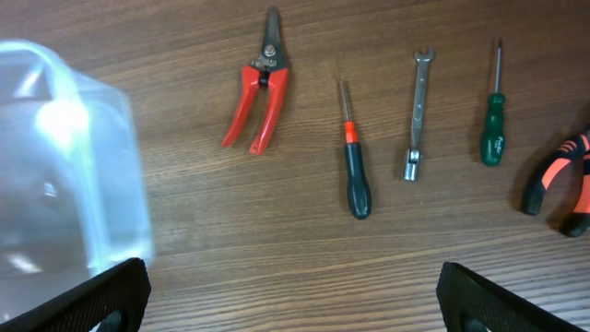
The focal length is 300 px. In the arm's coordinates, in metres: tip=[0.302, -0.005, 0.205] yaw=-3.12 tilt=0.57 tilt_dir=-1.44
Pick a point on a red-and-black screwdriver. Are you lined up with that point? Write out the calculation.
Red-and-black screwdriver: at (359, 192)
Going straight down, the gripper lands at: (308, 228)
Gap right in the picture ≈ 0.051 m
Gap up in the picture ≈ 0.037 m
Picture right, in the arm's axes = (cos(yaw), sin(yaw)) = (cos(-3.12), sin(-3.12)) = (-1.000, -0.022)
Picture up, in the arm's axes = (-sin(yaw), cos(yaw)) = (0.022, -1.000)
Move = gap right × picture right + gap up × picture up = 0.051 × (-1.000, -0.022) + 0.037 × (0.022, -1.000) = (-0.050, -0.038) m
Target = tip + move = (0.302, -0.005) + (-0.050, -0.038) = (0.252, -0.043) m
Length of the move = √((-0.050)² + (-0.038)²) = 0.063 m
Lined up (within 0.02 m)? 0.063 ≥ 0.02, so no
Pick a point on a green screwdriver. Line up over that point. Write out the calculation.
Green screwdriver: at (492, 142)
Going straight down, the gripper lands at: (308, 228)
Gap right in the picture ≈ 0.180 m
Gap up in the picture ≈ 0.085 m
Picture right, in the arm's axes = (cos(yaw), sin(yaw)) = (cos(-3.12), sin(-3.12)) = (-1.000, -0.022)
Picture up, in the arm's axes = (-sin(yaw), cos(yaw)) = (0.022, -1.000)
Move = gap right × picture right + gap up × picture up = 0.180 × (-1.000, -0.022) + 0.085 × (0.022, -1.000) = (-0.178, -0.089) m
Target = tip + move = (0.302, -0.005) + (-0.178, -0.089) = (0.124, -0.094) m
Length of the move = √((-0.178)² + (-0.089)²) = 0.199 m
Lined up before moving (within 0.02 m)? 0.199 ≥ 0.02, so no
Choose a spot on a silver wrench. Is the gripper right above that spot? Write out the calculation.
Silver wrench: at (422, 59)
Going straight down, the gripper lands at: (308, 228)
Gap right in the picture ≈ 0.124 m
Gap up in the picture ≈ 0.179 m
Picture right, in the arm's axes = (cos(yaw), sin(yaw)) = (cos(-3.12), sin(-3.12)) = (-1.000, -0.022)
Picture up, in the arm's axes = (-sin(yaw), cos(yaw)) = (0.022, -1.000)
Move = gap right × picture right + gap up × picture up = 0.124 × (-1.000, -0.022) + 0.179 × (0.022, -1.000) = (-0.120, -0.182) m
Target = tip + move = (0.302, -0.005) + (-0.120, -0.182) = (0.182, -0.187) m
Length of the move = √((-0.120)² + (-0.182)²) = 0.218 m
Lined up (within 0.02 m)? 0.218 ≥ 0.02, so no
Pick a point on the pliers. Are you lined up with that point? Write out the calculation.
Pliers: at (265, 73)
Going straight down, the gripper lands at: (308, 228)
Gap right in the picture ≈ -0.046 m
Gap up in the picture ≈ 0.169 m
Picture right, in the arm's axes = (cos(yaw), sin(yaw)) = (cos(-3.12), sin(-3.12)) = (-1.000, -0.022)
Picture up, in the arm's axes = (-sin(yaw), cos(yaw)) = (0.022, -1.000)
Move = gap right × picture right + gap up × picture up = -0.046 × (-1.000, -0.022) + 0.169 × (0.022, -1.000) = (0.050, -0.168) m
Target = tip + move = (0.302, -0.005) + (0.050, -0.168) = (0.352, -0.173) m
Length of the move = √(0.050² + (-0.168)²) = 0.175 m
Lined up (within 0.02 m)? 0.175 ≥ 0.02, so no
